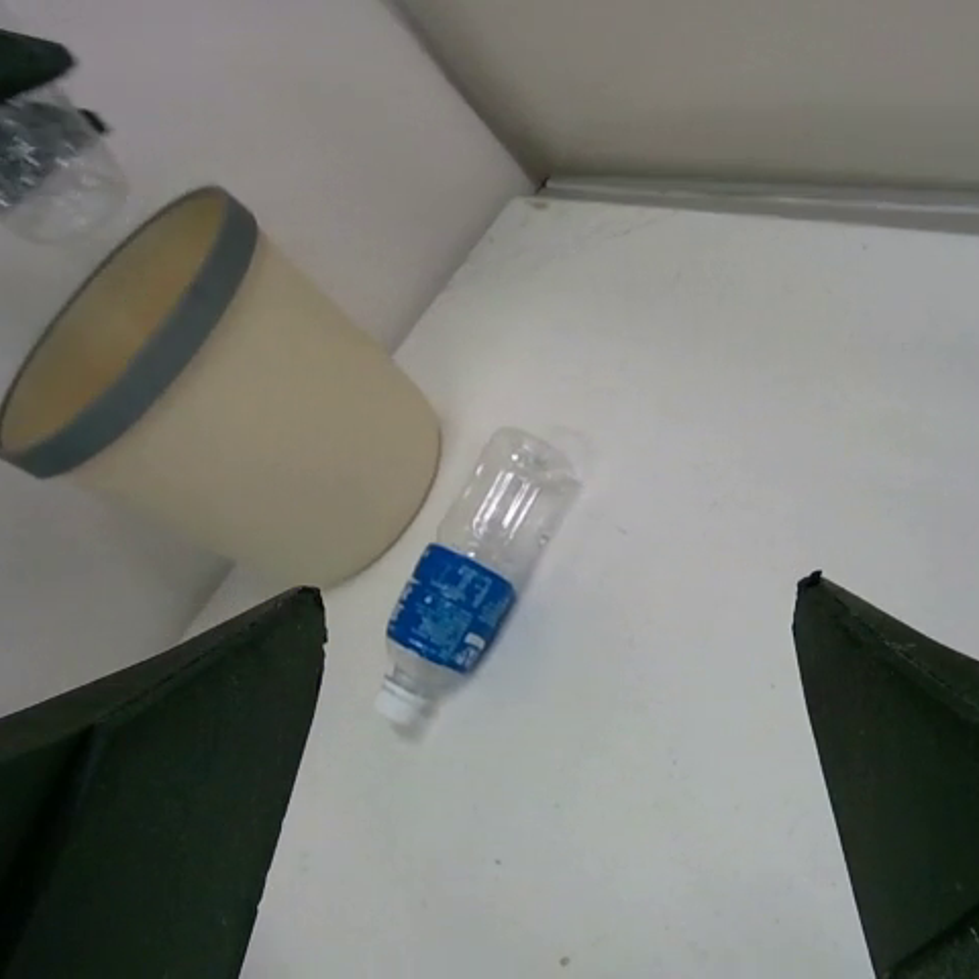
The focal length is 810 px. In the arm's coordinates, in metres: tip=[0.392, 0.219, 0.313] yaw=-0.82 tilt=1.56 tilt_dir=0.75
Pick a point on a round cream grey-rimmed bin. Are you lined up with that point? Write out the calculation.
Round cream grey-rimmed bin: pixel (200, 388)
Where the gripper would land if it went straight down: (917, 905)
Error right in the picture: about -0.317 m
Error up in the picture: about 0.297 m
Picture right, in the arm's axes = (cos(yaw), sin(yaw)) = (cos(-0.82), sin(-0.82)) = (0.682, -0.731)
Picture up, in the arm's axes = (-sin(yaw), cos(yaw)) = (0.731, 0.682)
Move = error right * picture right + error up * picture up = -0.317 * (0.682, -0.731) + 0.297 * (0.731, 0.682) = (0.001, 0.434) m
Target = tip + move = (0.392, 0.219) + (0.001, 0.434) = (0.393, 0.653) m
Distance to move = sqrt(0.001^2 + 0.434^2) = 0.434 m
Lined up (within 0.02 m)? 0.434 >= 0.02, so no
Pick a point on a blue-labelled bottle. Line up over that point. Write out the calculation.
Blue-labelled bottle: pixel (464, 590)
Where the gripper would land if it went straight down: (917, 905)
Error right in the picture: about -0.221 m
Error up in the picture: about 0.203 m
Picture right, in the arm's axes = (cos(yaw), sin(yaw)) = (cos(-0.82), sin(-0.82)) = (0.682, -0.731)
Picture up, in the arm's axes = (-sin(yaw), cos(yaw)) = (0.731, 0.682)
Move = error right * picture right + error up * picture up = -0.221 * (0.682, -0.731) + 0.203 * (0.731, 0.682) = (-0.002, 0.300) m
Target = tip + move = (0.392, 0.219) + (-0.002, 0.300) = (0.390, 0.519) m
Distance to move = sqrt((-0.002)^2 + 0.300^2) = 0.300 m
Lined up before the move (within 0.02 m)? 0.300 >= 0.02, so no
